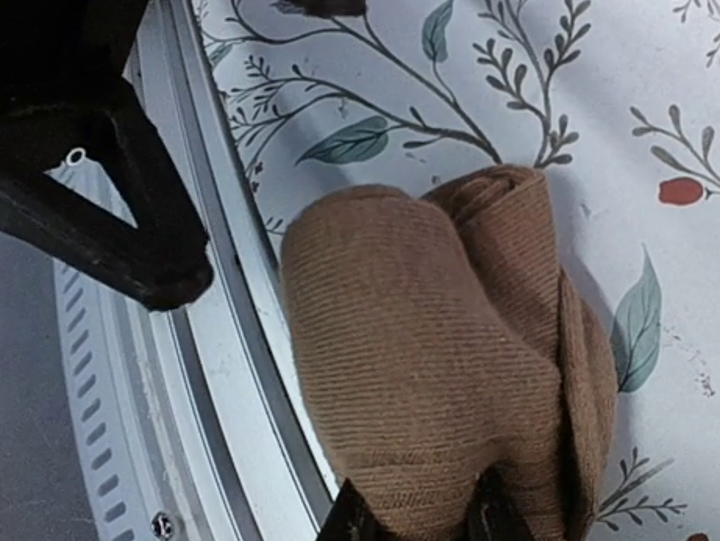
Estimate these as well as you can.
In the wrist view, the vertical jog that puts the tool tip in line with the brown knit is 3.4 cm up.
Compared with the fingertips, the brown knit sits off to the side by 0.4 cm to the right.
